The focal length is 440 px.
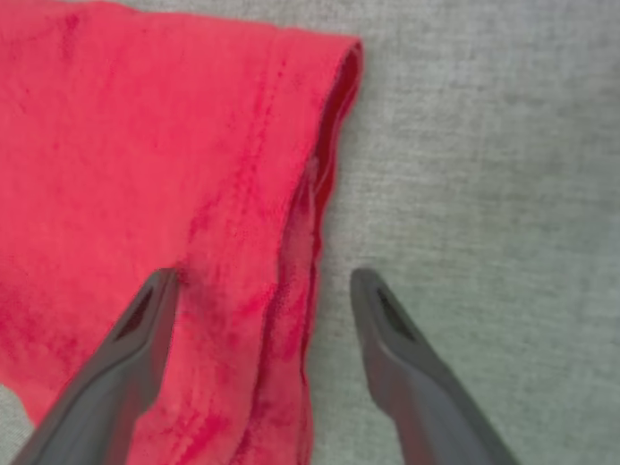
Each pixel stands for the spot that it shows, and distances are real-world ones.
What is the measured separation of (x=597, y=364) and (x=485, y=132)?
0.194 ft

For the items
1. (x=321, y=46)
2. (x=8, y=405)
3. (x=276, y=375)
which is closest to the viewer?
(x=321, y=46)

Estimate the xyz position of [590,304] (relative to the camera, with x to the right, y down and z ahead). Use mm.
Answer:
(63, 16, 104)

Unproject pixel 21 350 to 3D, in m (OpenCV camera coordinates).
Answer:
(-0.098, 0.040, 0.136)

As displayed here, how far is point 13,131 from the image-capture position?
4.78 inches

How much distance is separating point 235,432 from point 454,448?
0.243ft

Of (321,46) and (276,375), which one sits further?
(276,375)

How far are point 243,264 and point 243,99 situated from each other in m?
0.040

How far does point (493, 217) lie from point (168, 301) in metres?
0.077

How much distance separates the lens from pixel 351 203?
0.112m

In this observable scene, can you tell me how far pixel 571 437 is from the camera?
10.8 centimetres

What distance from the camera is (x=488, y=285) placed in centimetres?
10.8

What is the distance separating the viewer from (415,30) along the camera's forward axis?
0.106m

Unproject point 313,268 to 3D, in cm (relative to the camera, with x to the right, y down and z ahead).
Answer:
(0.1, 0.9, 11.3)

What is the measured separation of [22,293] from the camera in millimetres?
134

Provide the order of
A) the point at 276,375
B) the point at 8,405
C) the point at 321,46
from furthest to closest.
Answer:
the point at 8,405, the point at 276,375, the point at 321,46

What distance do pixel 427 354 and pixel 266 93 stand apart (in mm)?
66

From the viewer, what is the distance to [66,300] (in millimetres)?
131

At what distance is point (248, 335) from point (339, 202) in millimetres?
42

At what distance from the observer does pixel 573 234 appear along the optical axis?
104 millimetres

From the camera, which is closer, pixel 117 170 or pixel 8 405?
pixel 117 170

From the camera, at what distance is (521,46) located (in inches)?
4.03
